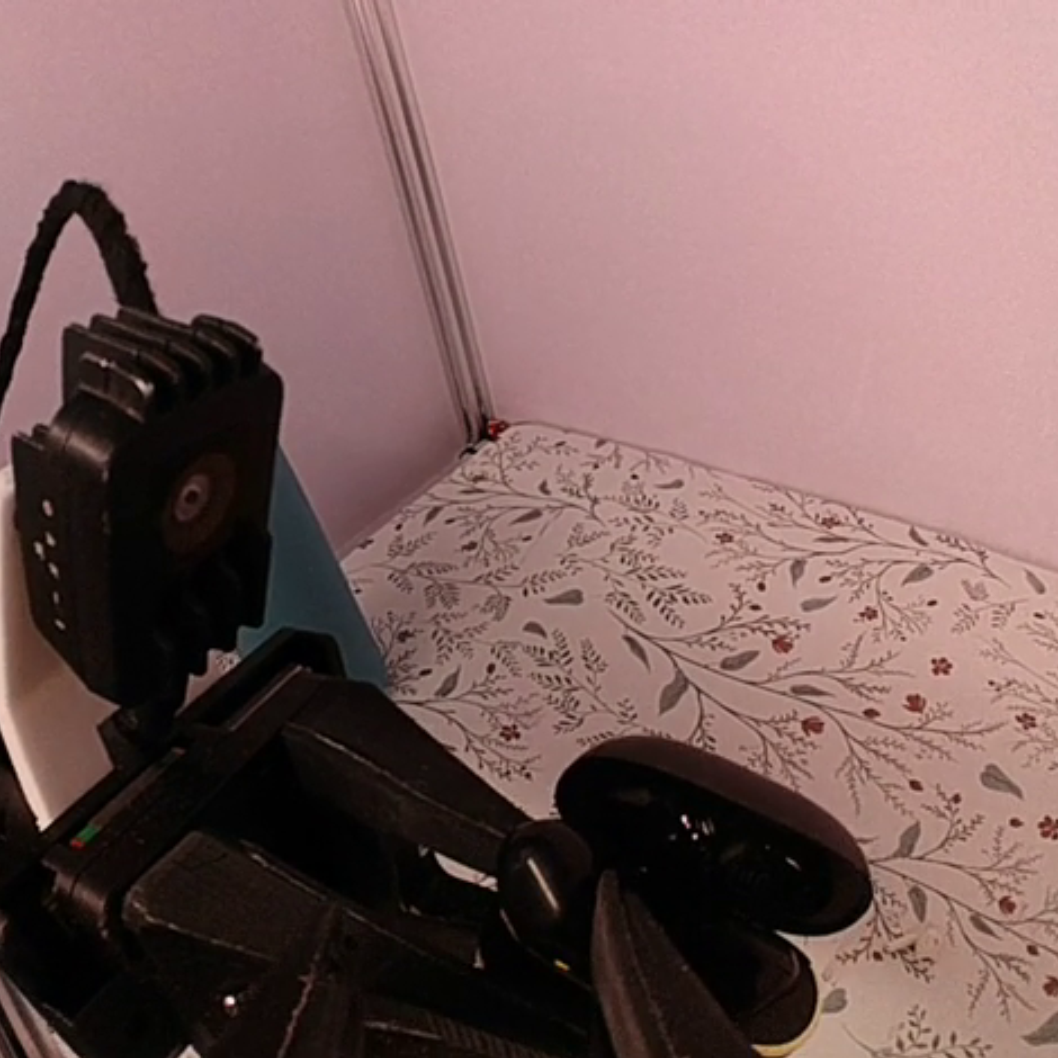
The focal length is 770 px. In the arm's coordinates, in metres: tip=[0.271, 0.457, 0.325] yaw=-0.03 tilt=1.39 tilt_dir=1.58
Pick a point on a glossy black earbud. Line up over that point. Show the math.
Glossy black earbud: at (548, 885)
Spot straight below the gripper: (495, 964)
Gap right in the image ≈ 0.011 m
Gap up in the image ≈ 0.003 m
Image right, in the arm's axes = (cos(yaw), sin(yaw)) = (cos(-0.03), sin(-0.03)) = (1.000, -0.030)
Image up, in the arm's axes = (-sin(yaw), cos(yaw)) = (0.030, 1.000)
Move = gap right · image right + gap up · image up = 0.011 · (1.000, -0.030) + 0.003 · (0.030, 1.000) = (0.011, 0.003) m
Goal = tip + move = (0.271, 0.457) + (0.011, 0.003) = (0.282, 0.460) m
Distance to move = √(0.011² + 0.003²) = 0.011 m
Lined up before moving (within 0.02 m)? 0.011 < 0.02, so yes
